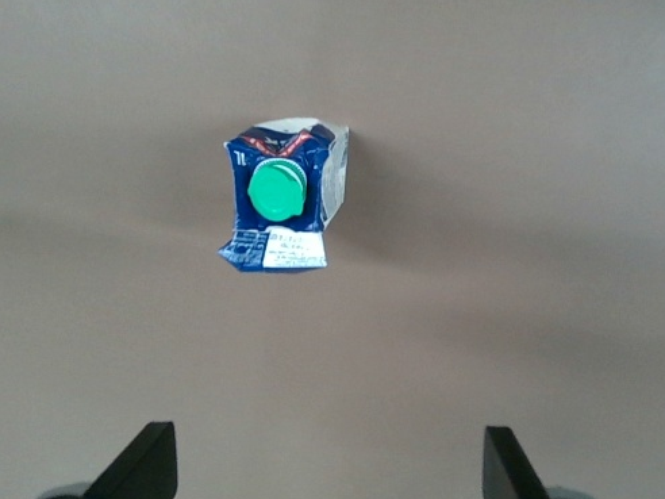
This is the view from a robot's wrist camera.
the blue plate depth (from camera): Not in the image.
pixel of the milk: 279,199
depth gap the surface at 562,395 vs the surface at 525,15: 0.104 meters.
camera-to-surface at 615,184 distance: 0.471 meters.
